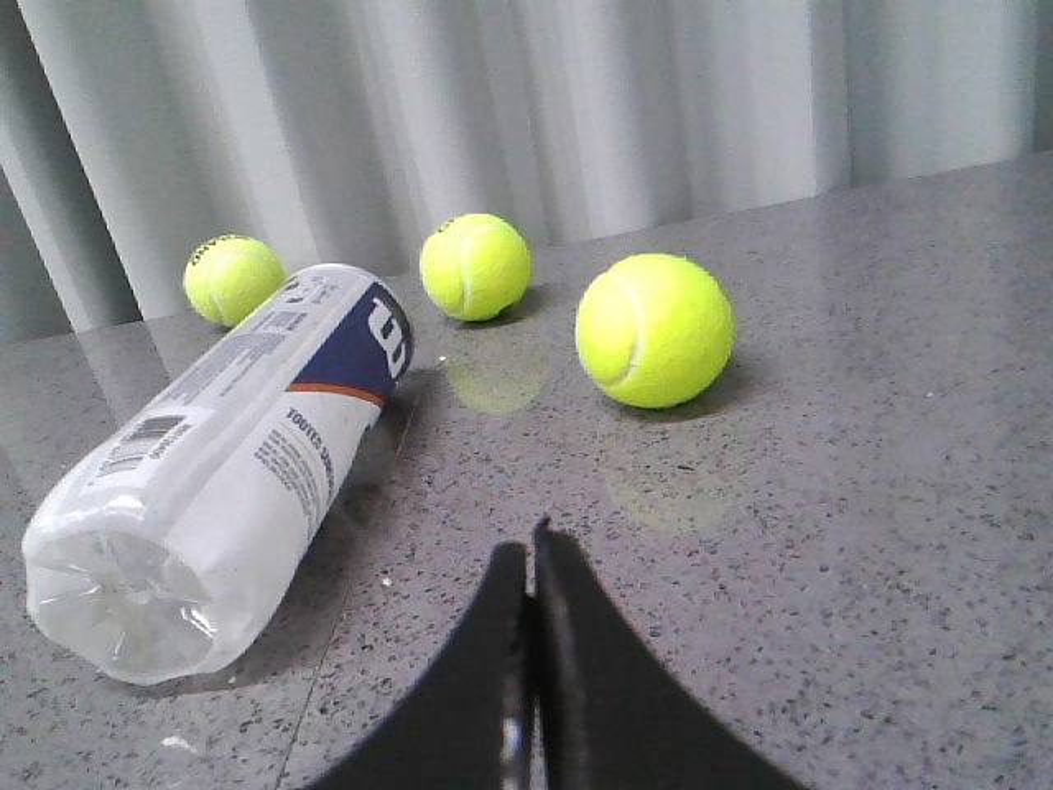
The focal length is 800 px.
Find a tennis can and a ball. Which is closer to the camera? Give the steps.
Tennis can: pixel (231, 451), depth ≈ 25.3 cm
Ball: pixel (655, 329), depth ≈ 31.5 cm
Compare the depths: 25.3 < 31.5
Answer: tennis can
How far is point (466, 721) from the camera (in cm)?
7.1
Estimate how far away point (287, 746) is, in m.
0.21
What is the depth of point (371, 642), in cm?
24.2
